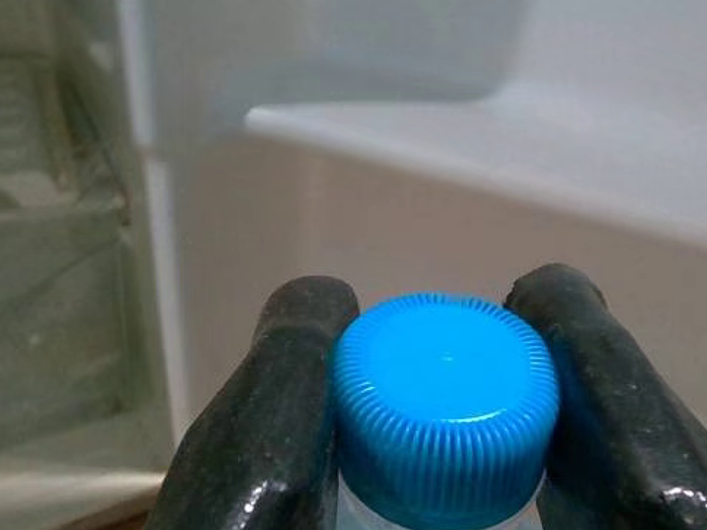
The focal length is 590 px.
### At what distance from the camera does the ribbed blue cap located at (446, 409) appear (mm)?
68 mm.

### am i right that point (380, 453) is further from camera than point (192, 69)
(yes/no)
No.

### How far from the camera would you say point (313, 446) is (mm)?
62 mm.

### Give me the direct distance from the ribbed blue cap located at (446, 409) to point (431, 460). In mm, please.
6 mm.

